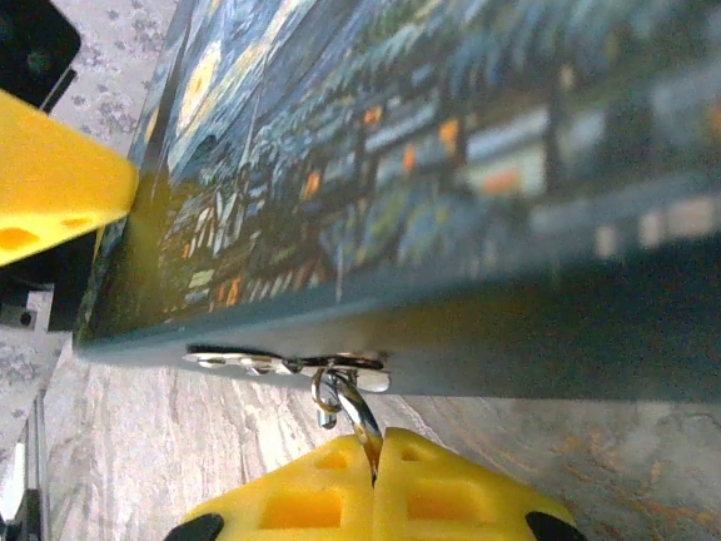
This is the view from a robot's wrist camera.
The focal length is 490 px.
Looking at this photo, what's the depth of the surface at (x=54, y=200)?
11.8 centimetres
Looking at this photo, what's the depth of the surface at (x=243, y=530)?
6.1 centimetres
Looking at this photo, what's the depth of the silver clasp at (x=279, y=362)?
9.0 centimetres
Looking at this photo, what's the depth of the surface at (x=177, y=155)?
11.3 centimetres
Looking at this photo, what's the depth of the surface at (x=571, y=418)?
9.8 centimetres
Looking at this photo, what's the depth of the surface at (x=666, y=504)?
8.1 centimetres
